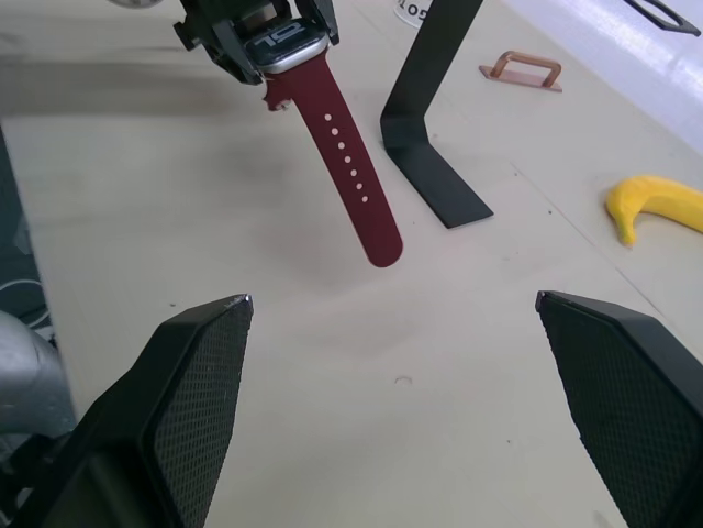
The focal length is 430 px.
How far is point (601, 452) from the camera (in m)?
0.077
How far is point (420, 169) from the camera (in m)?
0.358
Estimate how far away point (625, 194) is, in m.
0.411
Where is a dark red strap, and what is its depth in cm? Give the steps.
Pixel: (309, 83)
Edges: (291, 69), (376, 265)
Apparent span = √((376 - 291)² + (265 - 69)²) = 214 px
True span ≈ 9.7 cm
Distance = focal length · true span / apparent span = 430 · 9.7 / 214 = 19.5 cm
